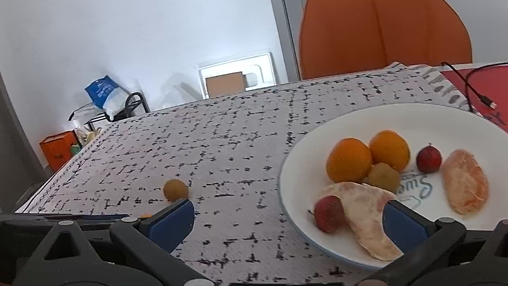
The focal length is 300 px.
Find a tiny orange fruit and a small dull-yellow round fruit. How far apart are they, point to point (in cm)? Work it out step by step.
Tiny orange fruit: pixel (349, 161), depth ~ 23.9 cm
Small dull-yellow round fruit: pixel (176, 190), depth ~ 28.6 cm
Gap across the image ~ 17.0 cm
Depth gap = 28.6 - 23.9 = 4.7 cm
Total distance = sqrt(gap across the image**2 + depth gap**2) = sqrt(17.0**2 + 4.7**2) = 17.6 cm
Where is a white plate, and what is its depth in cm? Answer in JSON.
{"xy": [450, 129], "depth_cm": 26.1}
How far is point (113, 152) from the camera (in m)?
0.444
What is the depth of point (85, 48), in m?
1.732
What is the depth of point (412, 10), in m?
0.717
